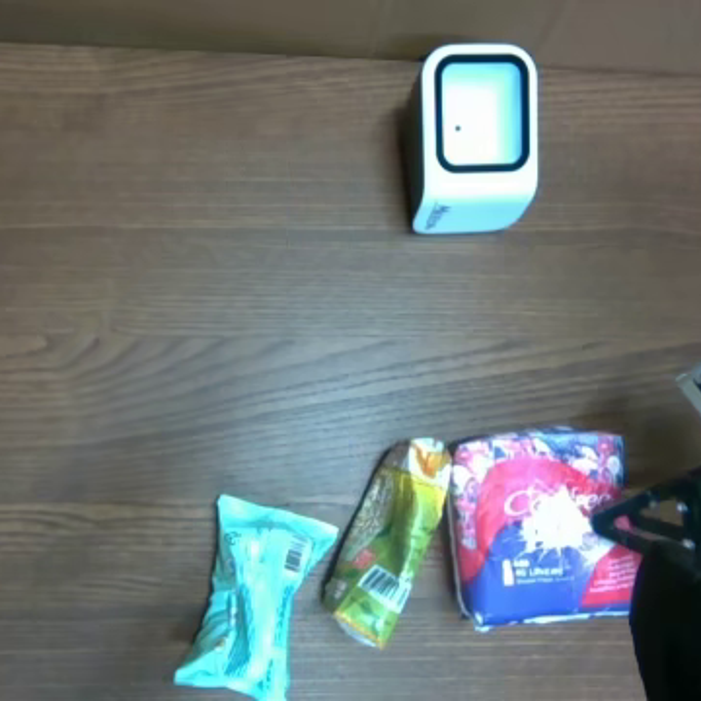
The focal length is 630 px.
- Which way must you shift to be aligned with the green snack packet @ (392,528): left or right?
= right
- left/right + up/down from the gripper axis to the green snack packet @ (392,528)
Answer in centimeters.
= 6.8 to the right, 22.3 down
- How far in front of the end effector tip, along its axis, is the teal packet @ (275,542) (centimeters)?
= 26.0
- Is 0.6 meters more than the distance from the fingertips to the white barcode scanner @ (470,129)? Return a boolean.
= True
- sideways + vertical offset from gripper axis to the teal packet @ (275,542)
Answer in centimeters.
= 1.1 to the left, 23.4 down
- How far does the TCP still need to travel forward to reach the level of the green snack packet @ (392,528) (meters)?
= 0.261
